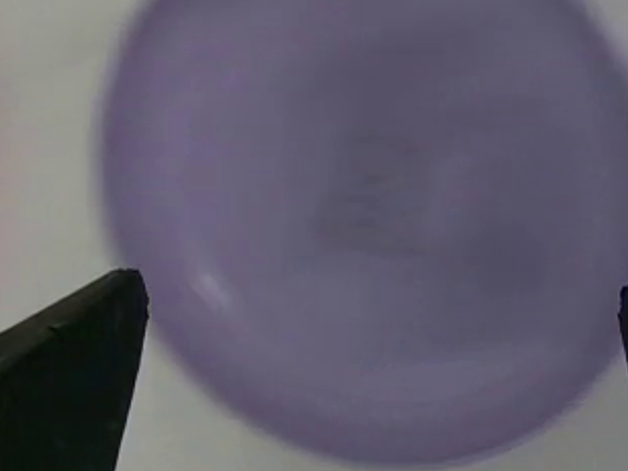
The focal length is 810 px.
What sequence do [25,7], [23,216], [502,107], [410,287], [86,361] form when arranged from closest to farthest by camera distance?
[86,361] < [502,107] < [410,287] < [25,7] < [23,216]

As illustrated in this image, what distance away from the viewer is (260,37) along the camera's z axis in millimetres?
283

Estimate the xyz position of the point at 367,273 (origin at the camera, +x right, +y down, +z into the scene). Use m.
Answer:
(0.020, 0.014, 0.298)

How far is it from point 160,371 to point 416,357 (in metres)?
0.11

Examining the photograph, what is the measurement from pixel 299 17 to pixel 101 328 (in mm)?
174

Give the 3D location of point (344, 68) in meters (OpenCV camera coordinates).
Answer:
(0.011, -0.058, 0.276)

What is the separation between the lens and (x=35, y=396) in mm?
108

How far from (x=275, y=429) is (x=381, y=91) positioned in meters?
0.15

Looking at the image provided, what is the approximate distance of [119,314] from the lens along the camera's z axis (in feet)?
0.45

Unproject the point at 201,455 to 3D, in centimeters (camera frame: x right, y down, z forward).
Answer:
(-4.7, 9.3, 35.6)

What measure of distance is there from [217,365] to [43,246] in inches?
3.61

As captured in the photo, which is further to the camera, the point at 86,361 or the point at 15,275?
the point at 15,275

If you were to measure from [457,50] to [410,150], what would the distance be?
0.127ft

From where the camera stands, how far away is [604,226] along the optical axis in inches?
10.23

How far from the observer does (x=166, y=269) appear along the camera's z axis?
32.4 centimetres

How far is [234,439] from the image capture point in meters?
0.35

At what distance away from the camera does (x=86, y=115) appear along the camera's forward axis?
0.32m

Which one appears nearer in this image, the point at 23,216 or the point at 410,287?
the point at 410,287

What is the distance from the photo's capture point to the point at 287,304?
314 mm

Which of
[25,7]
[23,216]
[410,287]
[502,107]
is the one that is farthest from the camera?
[23,216]

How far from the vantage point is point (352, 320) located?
30.7 centimetres

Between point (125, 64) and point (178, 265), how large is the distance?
8.0 centimetres
